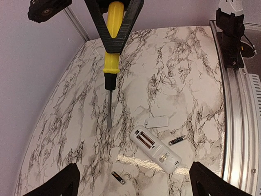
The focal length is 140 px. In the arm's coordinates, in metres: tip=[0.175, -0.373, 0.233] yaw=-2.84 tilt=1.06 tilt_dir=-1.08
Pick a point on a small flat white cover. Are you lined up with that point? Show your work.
Small flat white cover: pixel (157, 122)
Where the gripper would land, going straight down: (167, 179)
Offset right in the picture ≈ -0.012 m
Offset up in the picture ≈ 0.144 m
Picture right, in the arm's axes = (cos(yaw), sin(yaw)) = (cos(-2.84), sin(-2.84)) = (-0.955, -0.297)
Picture up, in the arm's axes = (-sin(yaw), cos(yaw)) = (0.297, -0.955)
Move = offset right × picture right + offset up × picture up = -0.012 × (-0.955, -0.297) + 0.144 × (0.297, -0.955) = (0.054, -0.134) m
Target = tip + move = (0.175, -0.373) + (0.054, -0.134) = (0.229, -0.507) m
Distance to move = √(0.054² + (-0.134)²) = 0.144 m
Lined up (within 0.02 m)? 0.144 ≥ 0.02, so no
